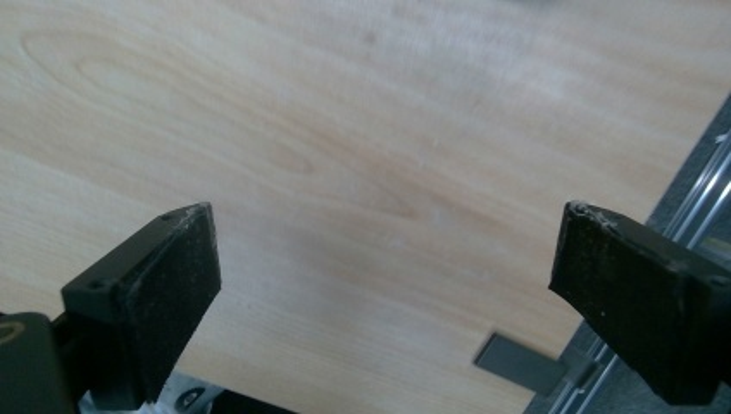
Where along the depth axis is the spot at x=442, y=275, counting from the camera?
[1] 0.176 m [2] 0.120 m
1
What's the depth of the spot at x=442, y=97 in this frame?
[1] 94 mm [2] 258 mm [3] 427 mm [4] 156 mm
4
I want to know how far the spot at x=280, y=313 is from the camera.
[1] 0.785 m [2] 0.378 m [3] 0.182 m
3
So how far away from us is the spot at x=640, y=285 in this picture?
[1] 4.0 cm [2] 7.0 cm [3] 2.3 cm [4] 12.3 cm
2
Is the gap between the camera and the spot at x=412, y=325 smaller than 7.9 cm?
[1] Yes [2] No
2
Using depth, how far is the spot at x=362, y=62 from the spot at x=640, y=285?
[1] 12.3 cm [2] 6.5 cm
1
